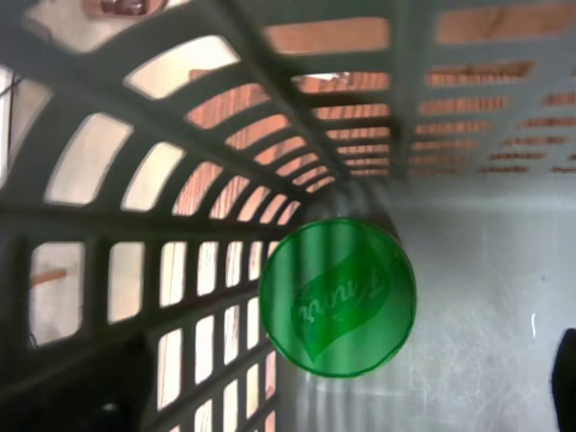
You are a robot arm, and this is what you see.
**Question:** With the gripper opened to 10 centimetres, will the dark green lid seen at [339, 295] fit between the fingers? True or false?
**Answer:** True

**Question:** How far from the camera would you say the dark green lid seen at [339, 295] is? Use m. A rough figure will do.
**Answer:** Approximately 0.16 metres

